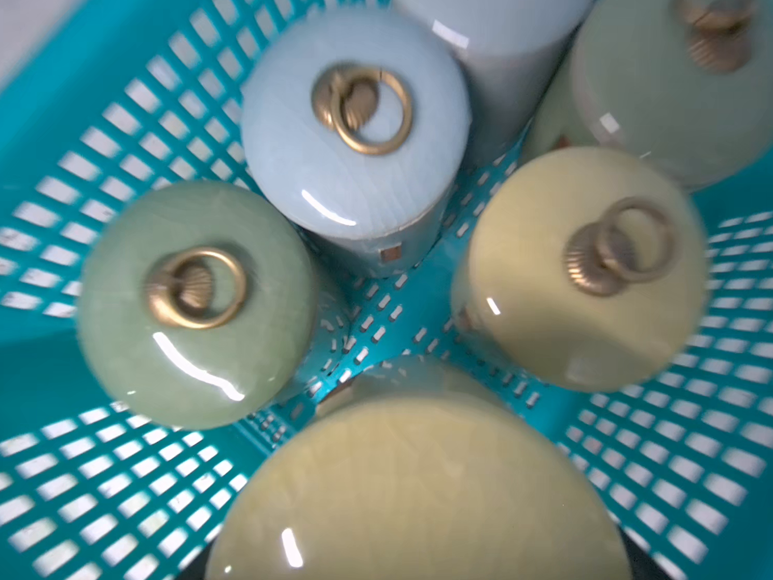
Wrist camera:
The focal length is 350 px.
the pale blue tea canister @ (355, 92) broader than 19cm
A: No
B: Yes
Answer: A
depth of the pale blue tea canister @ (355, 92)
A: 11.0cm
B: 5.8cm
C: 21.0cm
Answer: A
